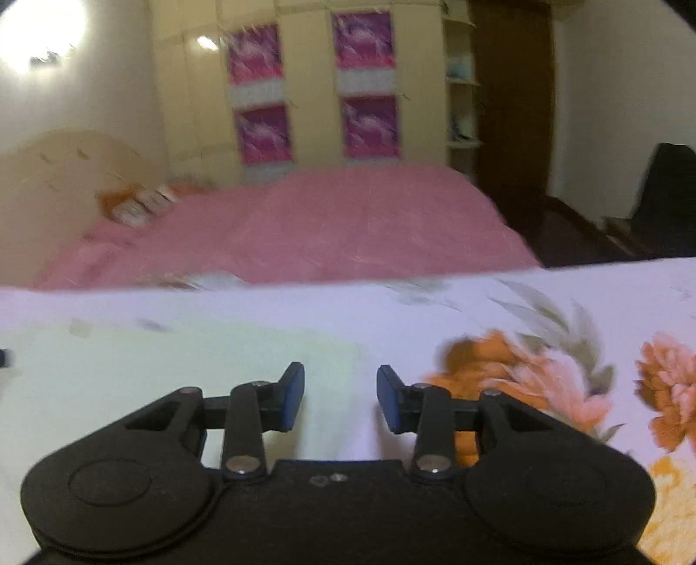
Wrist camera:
Query: So how far away from us is the point at (339, 23) in this picture in centimeters?
Result: 152.3
Query: So how far away from us is the floral sheet at pixel (543, 370) in this picture in centimeters?
Result: 17.3
Query: So how far away from us is the point at (574, 173) in this picture in centimeters?
Result: 225.1
